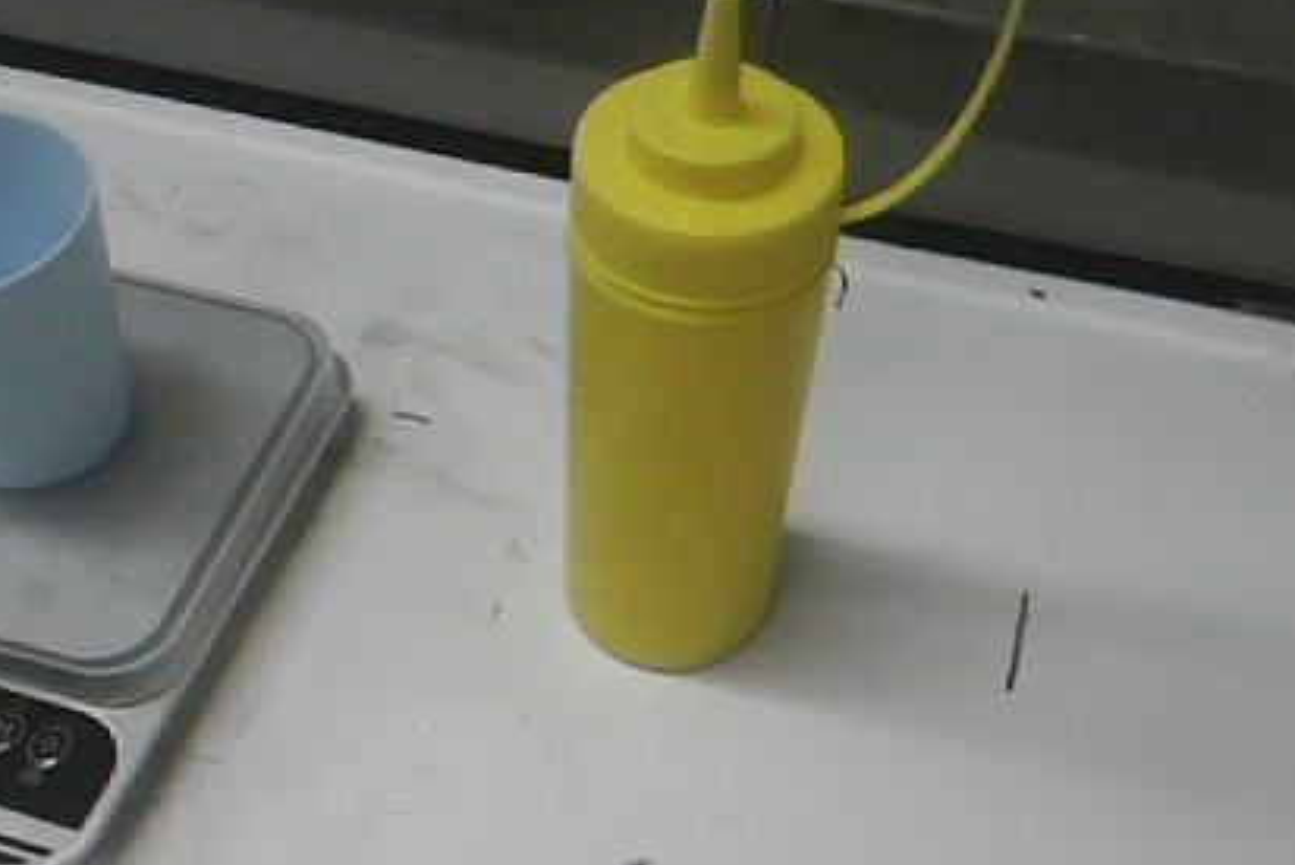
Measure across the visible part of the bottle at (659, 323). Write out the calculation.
Actual size ≈ 5.8 cm
Edges: (569, 322), (817, 325)
Apparent size = √((817 − 569)² + (325 − 322)²) = 248 px
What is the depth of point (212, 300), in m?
0.49
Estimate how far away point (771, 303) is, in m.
0.34
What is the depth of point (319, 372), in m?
0.48
